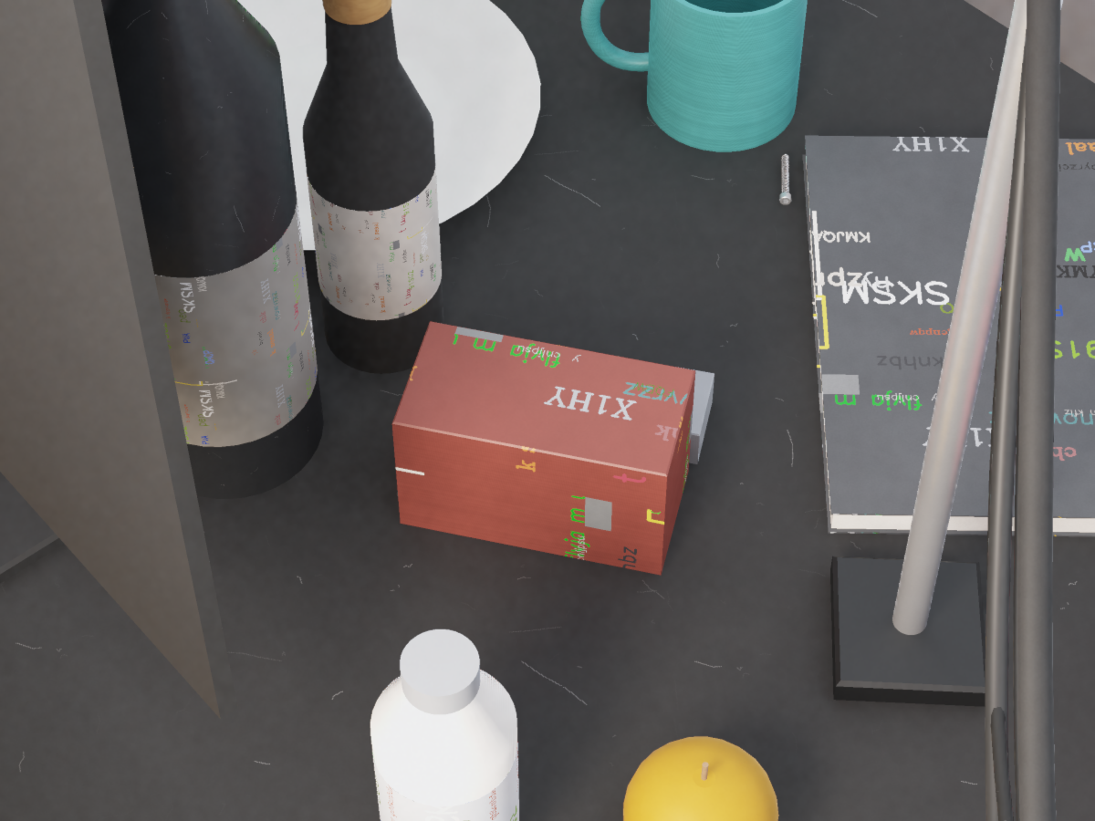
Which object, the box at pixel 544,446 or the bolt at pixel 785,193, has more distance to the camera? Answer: the bolt
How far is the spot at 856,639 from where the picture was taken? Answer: approximately 1050 mm
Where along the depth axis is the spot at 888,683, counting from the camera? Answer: approximately 1035 mm
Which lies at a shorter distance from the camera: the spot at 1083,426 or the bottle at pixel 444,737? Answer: the bottle at pixel 444,737
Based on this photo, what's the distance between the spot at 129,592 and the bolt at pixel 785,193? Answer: approximately 472 mm
